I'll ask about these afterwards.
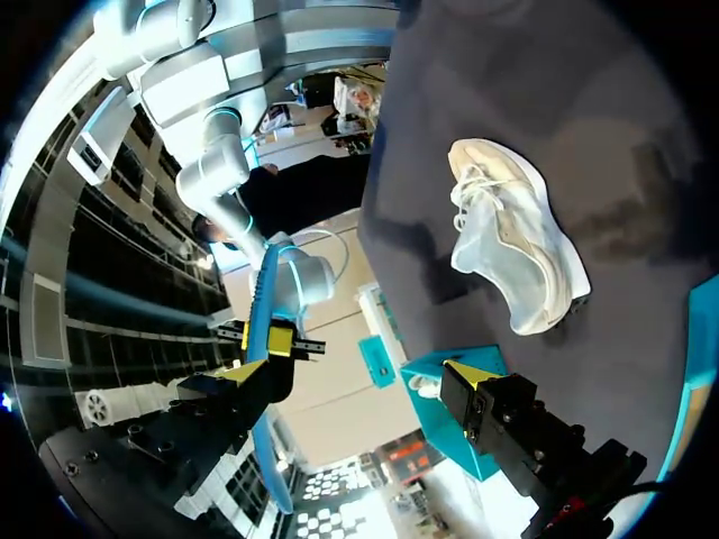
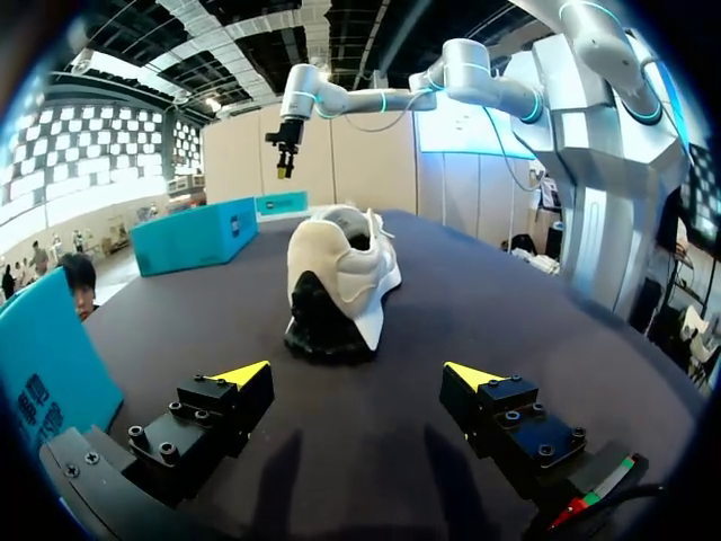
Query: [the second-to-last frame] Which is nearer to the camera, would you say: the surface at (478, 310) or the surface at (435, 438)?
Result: The surface at (478, 310).
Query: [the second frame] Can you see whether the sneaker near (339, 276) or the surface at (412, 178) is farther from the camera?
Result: The surface at (412, 178).
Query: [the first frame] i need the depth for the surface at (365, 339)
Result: 183 centimeters.
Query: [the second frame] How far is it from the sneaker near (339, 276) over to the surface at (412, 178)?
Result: 229 centimeters.
